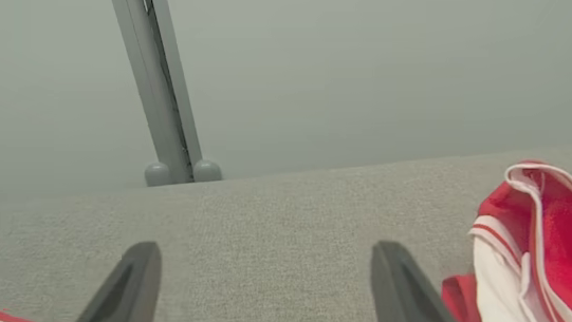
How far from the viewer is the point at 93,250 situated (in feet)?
1.085

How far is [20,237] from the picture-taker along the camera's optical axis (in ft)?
1.200

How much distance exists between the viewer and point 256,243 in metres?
0.324

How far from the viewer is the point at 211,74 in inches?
27.46

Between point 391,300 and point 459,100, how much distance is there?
25.66 inches

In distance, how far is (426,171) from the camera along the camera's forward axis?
1.303 feet

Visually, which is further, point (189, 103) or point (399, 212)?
point (189, 103)

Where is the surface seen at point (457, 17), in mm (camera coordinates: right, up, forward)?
(203, 172, 655)

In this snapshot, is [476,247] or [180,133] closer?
[476,247]

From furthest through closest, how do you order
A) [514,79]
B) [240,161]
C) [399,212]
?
1. [240,161]
2. [514,79]
3. [399,212]

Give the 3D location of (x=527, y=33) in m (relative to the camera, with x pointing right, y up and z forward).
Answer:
(0.289, 0.154, 0.660)

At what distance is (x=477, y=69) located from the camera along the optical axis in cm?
68.2

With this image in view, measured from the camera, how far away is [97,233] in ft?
1.159

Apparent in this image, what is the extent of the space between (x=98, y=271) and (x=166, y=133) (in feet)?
1.507

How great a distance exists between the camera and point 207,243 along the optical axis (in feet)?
1.078

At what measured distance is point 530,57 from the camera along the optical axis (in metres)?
0.673

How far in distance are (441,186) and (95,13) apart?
0.509 metres

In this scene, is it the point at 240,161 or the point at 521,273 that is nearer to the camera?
the point at 521,273

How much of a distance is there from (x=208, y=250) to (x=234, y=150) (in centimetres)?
43.4

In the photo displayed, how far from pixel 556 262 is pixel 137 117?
60.8 cm

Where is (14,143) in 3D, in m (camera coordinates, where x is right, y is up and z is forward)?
(-0.406, 0.027, 0.752)

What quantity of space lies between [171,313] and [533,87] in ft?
1.937

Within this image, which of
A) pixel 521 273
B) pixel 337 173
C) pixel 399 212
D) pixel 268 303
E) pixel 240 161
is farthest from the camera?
pixel 240 161
